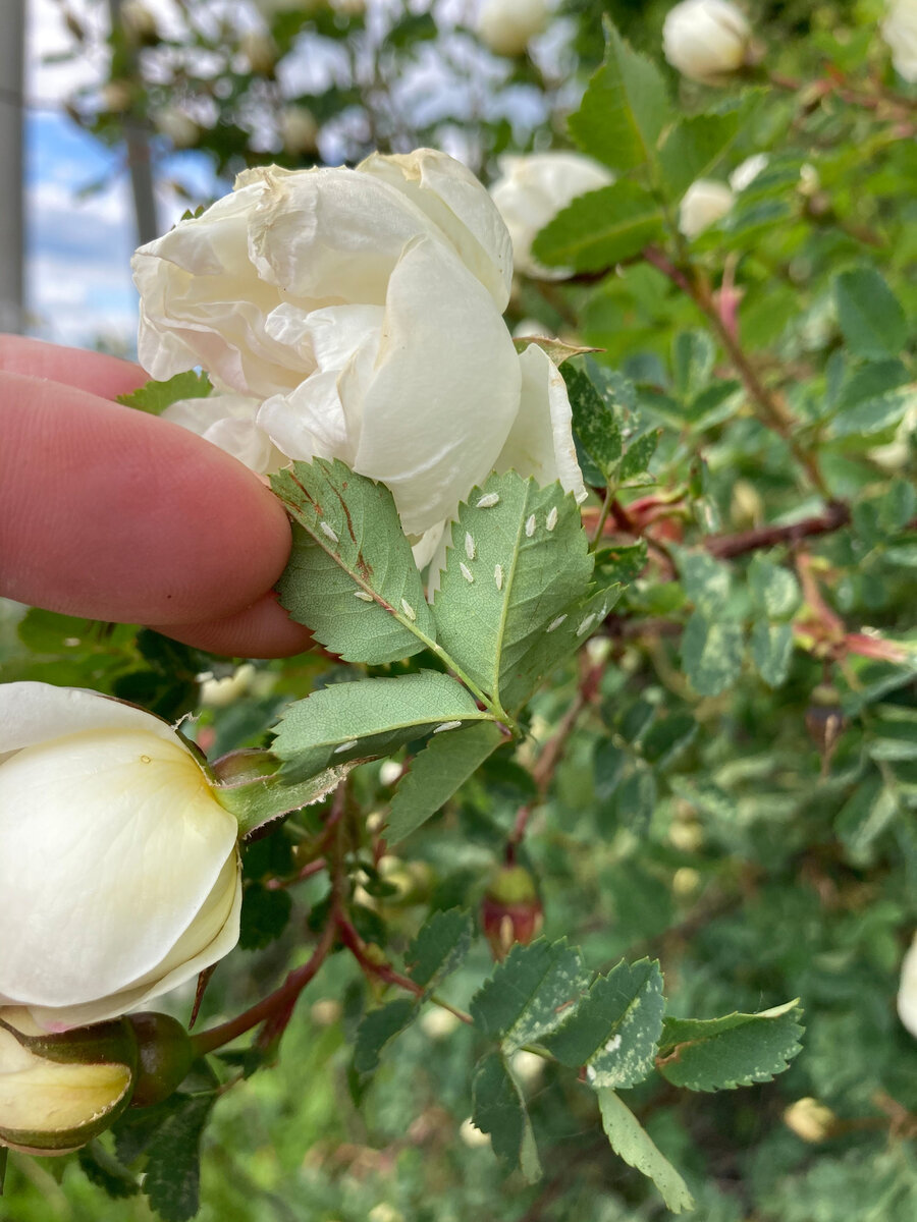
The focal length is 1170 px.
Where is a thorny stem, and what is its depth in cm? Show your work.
Location: (741, 363)
Endpoints: (653, 245), (831, 502)
Apparent size = sqrt((831 - 653)^2 + (502 - 245)^2) = 313 px
Real size ≈ 4.5 cm
Distance from the camera = focal length * real size / apparent size = 1170 * 4.5 / 313 = 16.8 cm
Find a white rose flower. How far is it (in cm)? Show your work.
Location: (365, 325)
Endpoints: (181, 222), (581, 476)
Apparent size = sqrt((581 - 181)^2 + (476 - 222)^2) = 474 px
Real size ≈ 3.7 cm
Distance from the camera = focal length * real size / apparent size = 1170 * 3.7 / 474 = 9.1 cm
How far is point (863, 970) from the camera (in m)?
0.224
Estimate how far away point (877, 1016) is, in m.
0.216
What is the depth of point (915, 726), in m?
0.158
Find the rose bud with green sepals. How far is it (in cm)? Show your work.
Location: (511, 910)
Endpoints: (503, 958), (516, 866)
Apparent size = sqrt((516 - 503)^2 + (958 - 866)^2) = 93 px
Real size ≈ 1.2 cm
Distance from the camera = focal length * real size / apparent size = 1170 * 1.2 / 93 = 15.1 cm
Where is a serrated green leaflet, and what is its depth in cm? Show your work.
Location: (509, 581)
Endpoints: (488, 691), (532, 482)
Apparent size = sqrt((532 - 488)^2 + (691 - 482)^2) = 214 px
Real size ≈ 1.7 cm
Distance from the camera = focal length * real size / apparent size = 1170 * 1.7 / 214 = 9.3 cm
